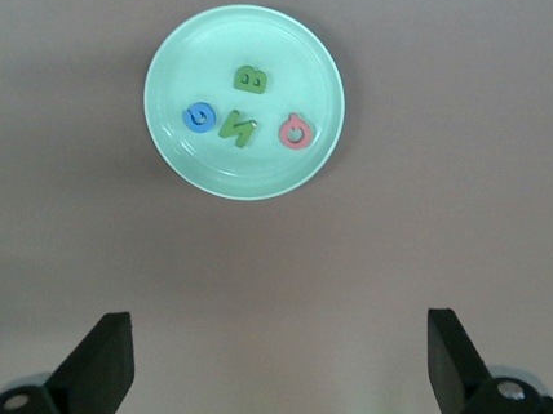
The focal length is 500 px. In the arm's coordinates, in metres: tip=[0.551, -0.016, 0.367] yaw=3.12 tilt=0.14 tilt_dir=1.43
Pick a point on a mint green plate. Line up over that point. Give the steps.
Mint green plate: at (246, 61)
Spot straight below the gripper: (304, 104)
Gap right in the picture ≈ -0.058 m
Gap up in the picture ≈ 0.046 m
Picture right, in the arm's axes = (cos(yaw), sin(yaw)) = (cos(3.12), sin(3.12)) = (-1.000, 0.022)
Picture up, in the arm's axes = (-sin(yaw), cos(yaw)) = (-0.022, -1.000)
Move = gap right × picture right + gap up × picture up = -0.058 × (-1.000, 0.022) + 0.046 × (-0.022, -1.000) = (0.057, -0.047) m
Goal = tip + move = (0.551, -0.016) + (0.057, -0.047) = (0.608, -0.063) m
Length of the move = √(0.057² + (-0.047)²) = 0.074 m
Lined up already (within 0.02 m)? 0.074 ≥ 0.02, so no
